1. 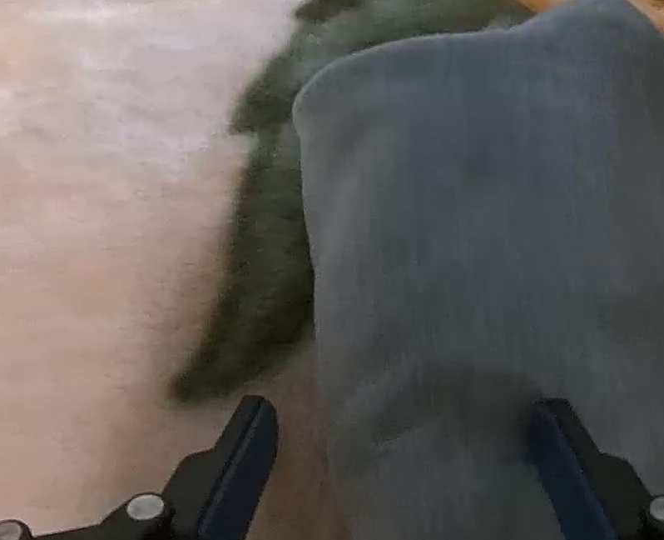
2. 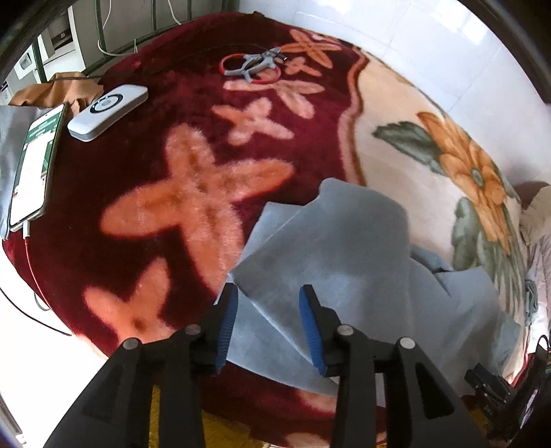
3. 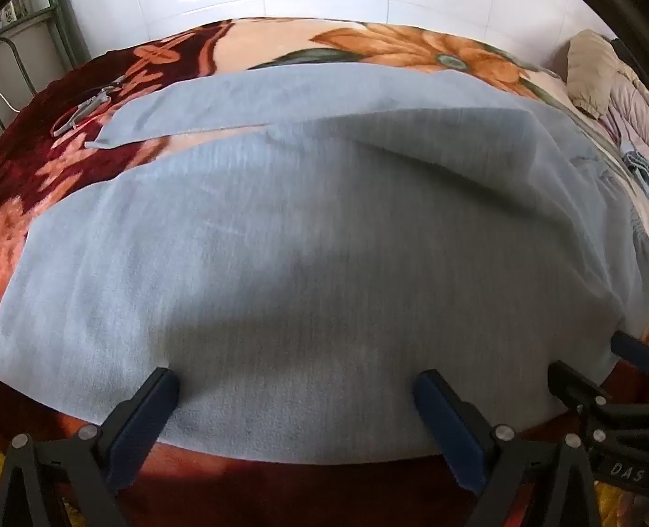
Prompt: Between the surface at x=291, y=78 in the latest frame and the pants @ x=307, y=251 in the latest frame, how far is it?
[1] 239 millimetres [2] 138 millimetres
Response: [1]

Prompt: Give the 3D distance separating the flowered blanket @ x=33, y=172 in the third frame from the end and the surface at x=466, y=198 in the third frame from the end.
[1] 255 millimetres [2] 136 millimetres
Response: [2]

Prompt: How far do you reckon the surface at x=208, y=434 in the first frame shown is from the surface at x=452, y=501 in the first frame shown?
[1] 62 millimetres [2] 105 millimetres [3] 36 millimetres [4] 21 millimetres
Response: [1]

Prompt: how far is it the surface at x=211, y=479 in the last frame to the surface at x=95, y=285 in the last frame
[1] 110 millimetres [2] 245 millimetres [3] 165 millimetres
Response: [1]

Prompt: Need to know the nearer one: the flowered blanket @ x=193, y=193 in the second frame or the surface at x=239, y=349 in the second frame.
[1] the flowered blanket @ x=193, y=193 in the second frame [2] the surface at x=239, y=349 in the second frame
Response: [2]

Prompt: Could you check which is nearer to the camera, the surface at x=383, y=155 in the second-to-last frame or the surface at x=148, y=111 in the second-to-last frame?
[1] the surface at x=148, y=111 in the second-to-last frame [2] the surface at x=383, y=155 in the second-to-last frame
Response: [1]

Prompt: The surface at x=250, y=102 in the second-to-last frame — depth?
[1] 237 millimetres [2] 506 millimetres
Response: [1]

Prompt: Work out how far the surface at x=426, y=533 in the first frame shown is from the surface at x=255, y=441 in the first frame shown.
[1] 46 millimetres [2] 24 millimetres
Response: [1]

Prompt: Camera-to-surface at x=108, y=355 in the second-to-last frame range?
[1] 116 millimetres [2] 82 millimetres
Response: [1]

